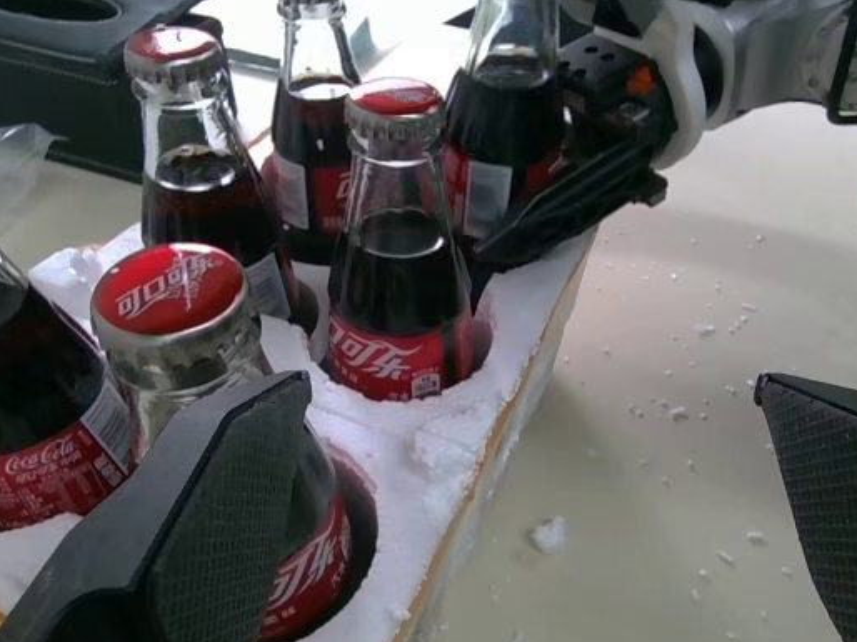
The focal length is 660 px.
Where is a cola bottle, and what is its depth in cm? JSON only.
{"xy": [202, 187], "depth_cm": 21.1}
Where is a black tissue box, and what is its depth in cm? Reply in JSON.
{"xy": [35, 29], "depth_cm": 40.7}
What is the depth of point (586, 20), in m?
0.26
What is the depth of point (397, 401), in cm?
21.8
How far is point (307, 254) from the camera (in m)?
0.29
